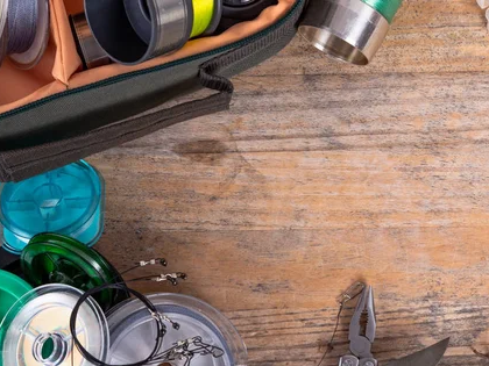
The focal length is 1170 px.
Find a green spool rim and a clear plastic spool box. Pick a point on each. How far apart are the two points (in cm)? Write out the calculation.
Green spool rim: at (73, 258), depth ≈ 65.4 cm
Clear plastic spool box: at (49, 350), depth ≈ 65.2 cm
Difference in the image plane ≈ 5.3 cm
Depth difference = 65.4 - 65.2 = 0.2 cm
Distance = √(difference in the image plane² + depth difference²) = √(5.3² + 0.2²) = 5.3 cm
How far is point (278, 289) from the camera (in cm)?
70.3
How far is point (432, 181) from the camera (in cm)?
71.5
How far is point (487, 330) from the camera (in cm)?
70.8
